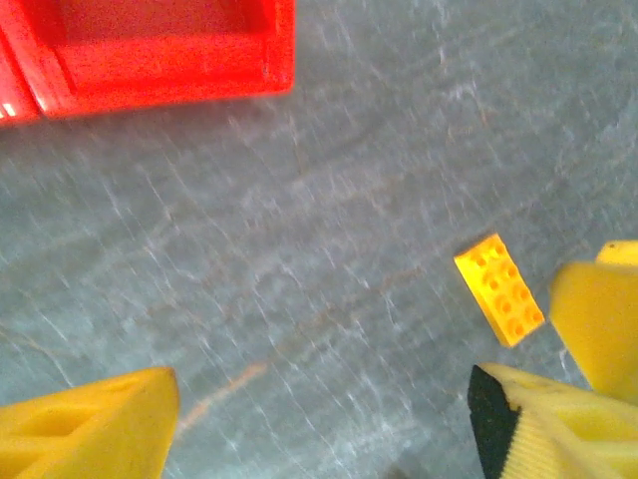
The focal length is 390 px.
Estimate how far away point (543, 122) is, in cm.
28.5
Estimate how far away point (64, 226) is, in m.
0.197
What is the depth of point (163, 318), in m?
0.202
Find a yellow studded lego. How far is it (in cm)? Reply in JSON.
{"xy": [490, 273], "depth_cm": 24.3}
